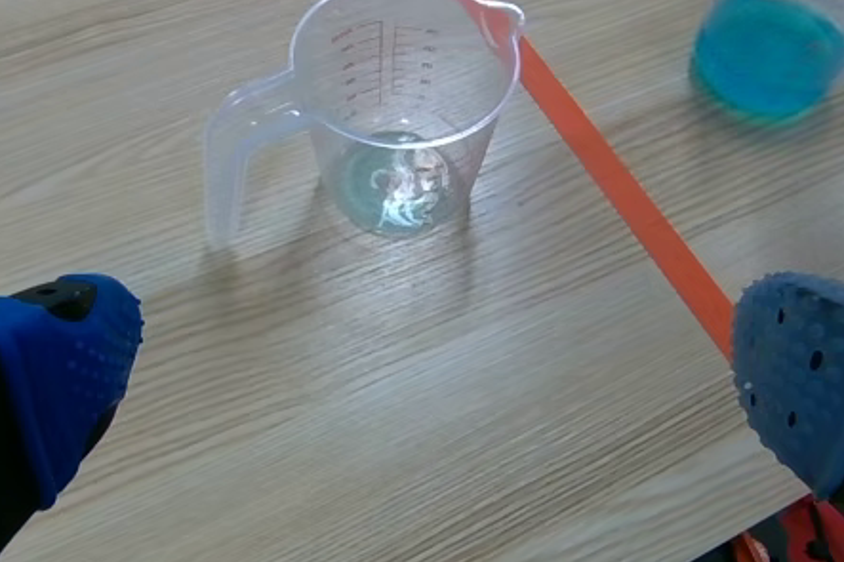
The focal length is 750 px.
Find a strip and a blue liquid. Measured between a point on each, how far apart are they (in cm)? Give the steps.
Strip: at (627, 195), depth: about 38.4 cm
Blue liquid: at (772, 56), depth: about 37.6 cm
Gap across the image: about 10.0 cm
Depth gap = 38.4 - 37.6 = 0.8 cm
Total distance = sqrt(gap across the image^2 + depth gap^2) = sqrt(10.0^2 + 0.8^2) = 10.0 cm
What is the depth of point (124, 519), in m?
0.31
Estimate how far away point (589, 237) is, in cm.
37.4
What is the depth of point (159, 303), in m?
0.35
